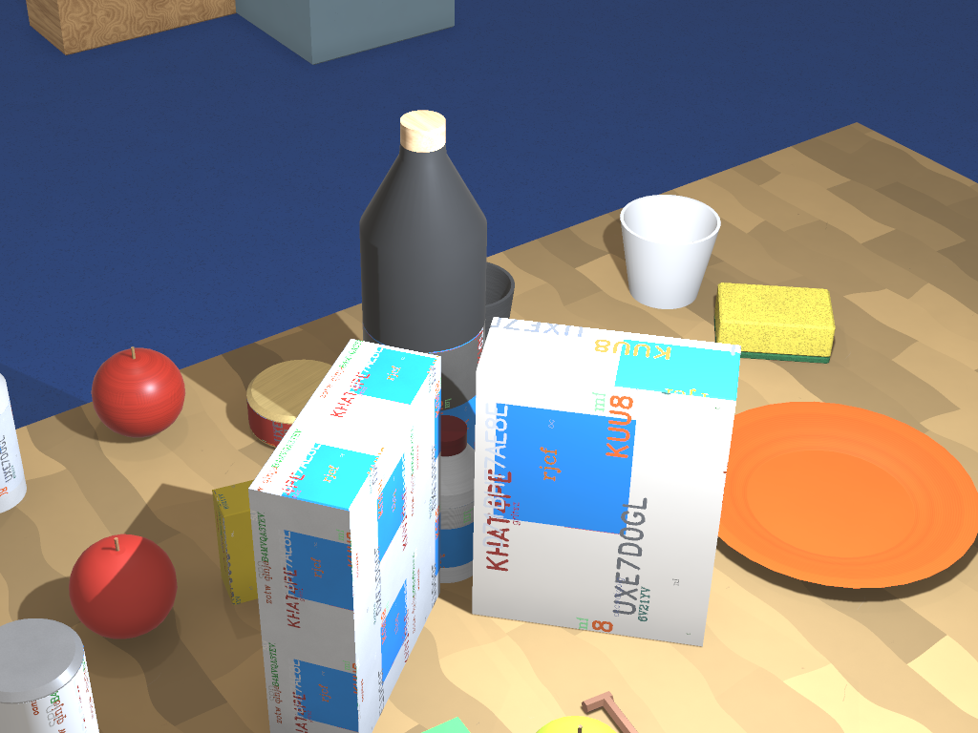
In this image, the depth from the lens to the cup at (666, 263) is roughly 55 inches.
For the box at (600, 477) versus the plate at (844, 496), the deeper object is the plate.
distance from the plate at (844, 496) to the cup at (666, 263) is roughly 11 inches
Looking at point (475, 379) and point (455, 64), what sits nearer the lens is point (475, 379).
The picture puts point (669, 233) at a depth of 57 inches.
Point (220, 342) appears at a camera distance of 97 inches.
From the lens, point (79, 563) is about 42 inches away.
